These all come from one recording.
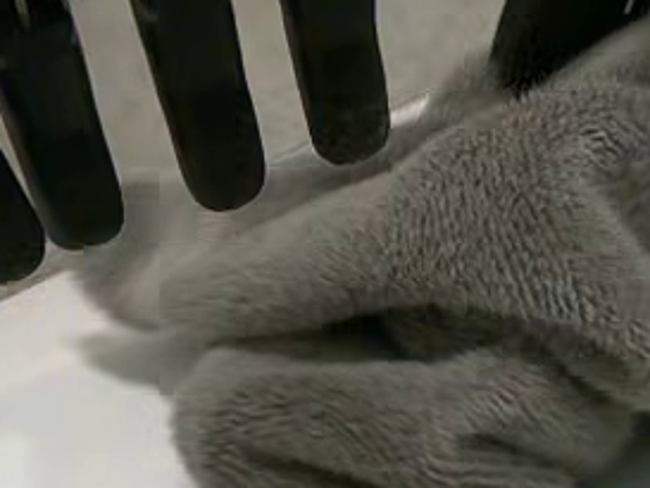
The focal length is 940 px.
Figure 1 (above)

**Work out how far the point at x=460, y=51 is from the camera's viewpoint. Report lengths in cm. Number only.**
84

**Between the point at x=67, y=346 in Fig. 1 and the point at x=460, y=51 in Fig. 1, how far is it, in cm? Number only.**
47

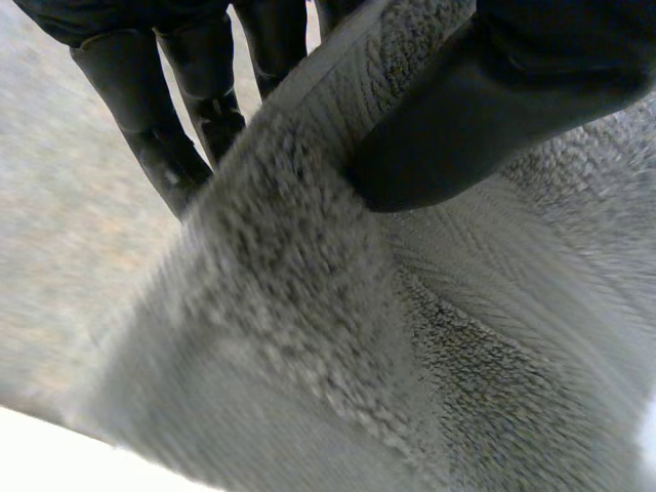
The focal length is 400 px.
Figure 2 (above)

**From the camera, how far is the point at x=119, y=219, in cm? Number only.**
62

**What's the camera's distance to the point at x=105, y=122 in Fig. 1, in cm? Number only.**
68

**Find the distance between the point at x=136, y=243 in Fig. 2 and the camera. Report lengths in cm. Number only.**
64

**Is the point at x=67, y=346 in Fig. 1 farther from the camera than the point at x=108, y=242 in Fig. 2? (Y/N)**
N.

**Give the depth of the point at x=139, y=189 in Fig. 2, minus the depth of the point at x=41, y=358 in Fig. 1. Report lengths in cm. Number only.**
12

